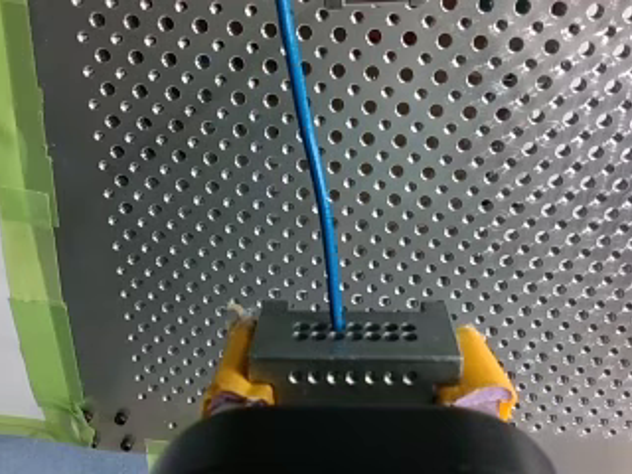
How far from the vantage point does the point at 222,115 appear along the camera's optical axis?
14.83 inches

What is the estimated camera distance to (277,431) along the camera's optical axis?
0.287 feet

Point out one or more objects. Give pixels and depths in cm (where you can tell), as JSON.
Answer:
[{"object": "grey connector block", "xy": [352, 342], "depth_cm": 12.8}, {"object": "blue cable", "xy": [316, 170]}]

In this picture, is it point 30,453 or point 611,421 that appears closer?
point 611,421

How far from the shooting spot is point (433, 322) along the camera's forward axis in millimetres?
134

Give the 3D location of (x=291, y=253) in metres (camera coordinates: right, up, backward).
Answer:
(-0.017, -0.012, -0.415)

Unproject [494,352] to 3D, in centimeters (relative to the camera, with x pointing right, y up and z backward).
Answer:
(13.4, -8.6, -43.6)

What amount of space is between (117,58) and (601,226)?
12.61 inches

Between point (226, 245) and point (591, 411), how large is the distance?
31.0 cm

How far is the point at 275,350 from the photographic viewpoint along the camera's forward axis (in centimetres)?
12.7

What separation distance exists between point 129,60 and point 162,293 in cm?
16.5

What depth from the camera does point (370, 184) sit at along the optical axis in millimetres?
385

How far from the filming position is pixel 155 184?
40.5 centimetres

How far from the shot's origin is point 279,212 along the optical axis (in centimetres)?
40.1

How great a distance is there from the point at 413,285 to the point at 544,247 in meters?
0.092

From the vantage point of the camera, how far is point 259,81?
0.362 metres

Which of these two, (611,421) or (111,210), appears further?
(611,421)

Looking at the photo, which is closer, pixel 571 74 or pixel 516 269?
pixel 571 74
